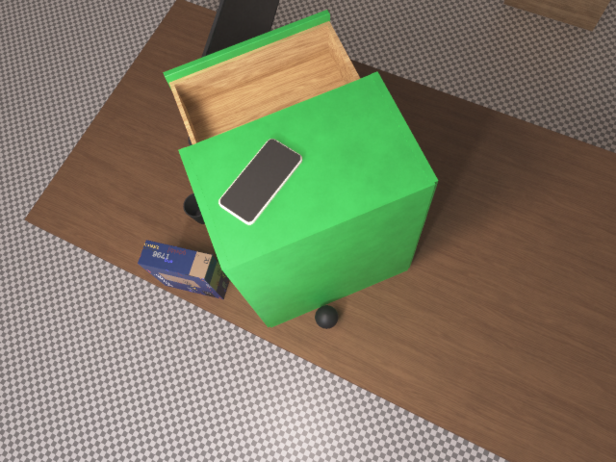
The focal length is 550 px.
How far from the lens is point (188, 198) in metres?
1.422

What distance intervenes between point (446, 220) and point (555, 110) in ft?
4.434

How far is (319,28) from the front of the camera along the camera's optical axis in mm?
1085

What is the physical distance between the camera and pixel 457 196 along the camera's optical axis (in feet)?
4.735

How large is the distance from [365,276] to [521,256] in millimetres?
413

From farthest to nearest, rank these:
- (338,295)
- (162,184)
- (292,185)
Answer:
1. (162,184)
2. (338,295)
3. (292,185)

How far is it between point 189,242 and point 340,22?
1687mm

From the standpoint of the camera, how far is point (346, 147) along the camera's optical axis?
94.8cm

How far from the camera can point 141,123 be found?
1.599 meters

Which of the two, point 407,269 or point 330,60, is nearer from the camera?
point 330,60

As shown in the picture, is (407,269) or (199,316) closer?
(407,269)

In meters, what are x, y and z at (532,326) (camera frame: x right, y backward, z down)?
(0.535, -1.313, 0.228)

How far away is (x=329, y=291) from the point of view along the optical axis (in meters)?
1.266

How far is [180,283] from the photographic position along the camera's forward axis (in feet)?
4.381

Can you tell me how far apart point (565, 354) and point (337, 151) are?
2.534ft

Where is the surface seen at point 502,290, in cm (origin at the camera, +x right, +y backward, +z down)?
(47.6, -134.9, 14.5)

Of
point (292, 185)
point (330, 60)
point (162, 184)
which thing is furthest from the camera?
point (162, 184)

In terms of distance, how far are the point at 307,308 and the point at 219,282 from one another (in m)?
0.220

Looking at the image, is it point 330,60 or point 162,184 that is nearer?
point 330,60

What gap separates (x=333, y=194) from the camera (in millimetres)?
919

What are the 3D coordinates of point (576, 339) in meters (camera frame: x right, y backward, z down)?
(0.629, -1.295, 0.254)

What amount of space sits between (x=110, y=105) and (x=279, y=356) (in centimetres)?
111.5

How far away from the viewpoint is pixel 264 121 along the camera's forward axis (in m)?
0.979
